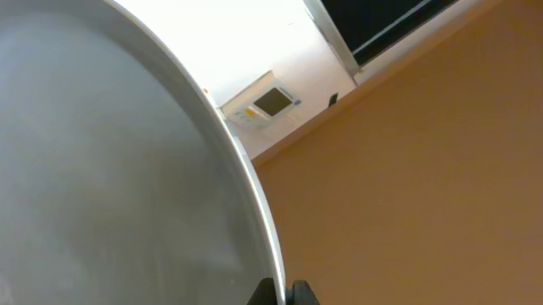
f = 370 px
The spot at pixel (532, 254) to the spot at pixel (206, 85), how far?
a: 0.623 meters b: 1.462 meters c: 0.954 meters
a

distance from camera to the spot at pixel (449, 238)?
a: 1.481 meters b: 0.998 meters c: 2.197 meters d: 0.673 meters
d

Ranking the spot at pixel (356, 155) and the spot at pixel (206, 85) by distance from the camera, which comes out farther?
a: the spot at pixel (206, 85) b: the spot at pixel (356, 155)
b

